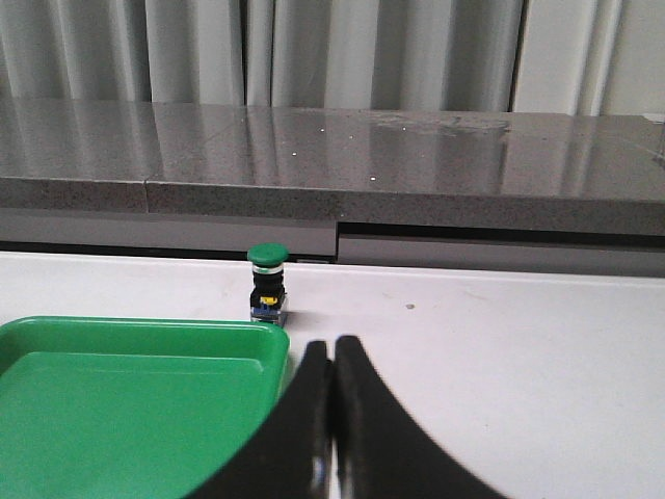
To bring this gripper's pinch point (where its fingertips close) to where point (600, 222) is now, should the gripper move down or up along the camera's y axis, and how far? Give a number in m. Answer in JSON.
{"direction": "up", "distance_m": 0.049}

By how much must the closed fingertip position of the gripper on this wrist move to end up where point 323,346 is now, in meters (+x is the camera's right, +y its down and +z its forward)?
(-0.003, -0.008, -0.005)

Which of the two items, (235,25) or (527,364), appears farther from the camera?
(235,25)

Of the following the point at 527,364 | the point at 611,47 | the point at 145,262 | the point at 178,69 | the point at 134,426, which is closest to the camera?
the point at 134,426

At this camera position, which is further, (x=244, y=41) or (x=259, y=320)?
(x=244, y=41)

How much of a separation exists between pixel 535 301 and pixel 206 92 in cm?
88.7

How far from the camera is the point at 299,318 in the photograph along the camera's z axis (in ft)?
1.660

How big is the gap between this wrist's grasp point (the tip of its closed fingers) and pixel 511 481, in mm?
271

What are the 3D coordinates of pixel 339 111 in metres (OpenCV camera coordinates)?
(0.006, -0.267, 1.075)

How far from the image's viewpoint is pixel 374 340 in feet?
1.552

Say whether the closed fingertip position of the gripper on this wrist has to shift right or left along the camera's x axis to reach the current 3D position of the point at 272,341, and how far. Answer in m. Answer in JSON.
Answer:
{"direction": "left", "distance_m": 0.055}

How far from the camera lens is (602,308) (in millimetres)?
528

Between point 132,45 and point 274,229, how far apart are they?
75.4 cm

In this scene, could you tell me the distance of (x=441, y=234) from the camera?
60.9 cm

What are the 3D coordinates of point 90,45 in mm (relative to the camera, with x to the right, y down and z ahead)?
(-544, -428, 1138)

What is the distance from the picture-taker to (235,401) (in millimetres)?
397

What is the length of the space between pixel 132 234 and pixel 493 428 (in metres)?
0.466

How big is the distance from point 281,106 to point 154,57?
0.960ft

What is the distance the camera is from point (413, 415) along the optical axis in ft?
1.262

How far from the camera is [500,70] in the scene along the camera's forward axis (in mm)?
1102

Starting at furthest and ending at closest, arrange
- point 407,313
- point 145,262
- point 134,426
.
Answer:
1. point 145,262
2. point 407,313
3. point 134,426

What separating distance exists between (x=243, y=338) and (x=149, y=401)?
0.289 feet

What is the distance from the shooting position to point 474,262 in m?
0.611

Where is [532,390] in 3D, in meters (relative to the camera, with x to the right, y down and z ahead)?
(0.157, 0.122, 0.412)

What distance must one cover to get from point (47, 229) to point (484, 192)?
52.8cm

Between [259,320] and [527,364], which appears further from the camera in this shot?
[259,320]

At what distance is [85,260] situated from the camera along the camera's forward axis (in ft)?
2.035
